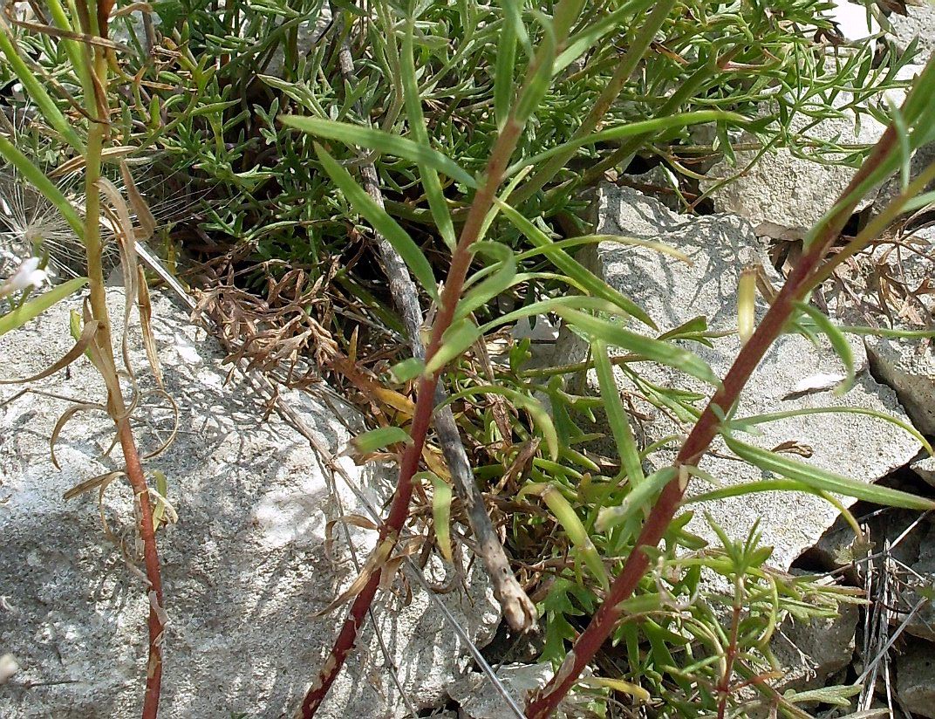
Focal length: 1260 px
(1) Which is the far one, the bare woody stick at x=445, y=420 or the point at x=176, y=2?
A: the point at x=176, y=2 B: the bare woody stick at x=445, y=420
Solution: A
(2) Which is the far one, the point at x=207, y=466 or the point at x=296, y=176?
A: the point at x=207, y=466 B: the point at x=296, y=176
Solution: B
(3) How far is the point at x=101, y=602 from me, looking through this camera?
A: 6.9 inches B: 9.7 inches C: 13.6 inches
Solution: C
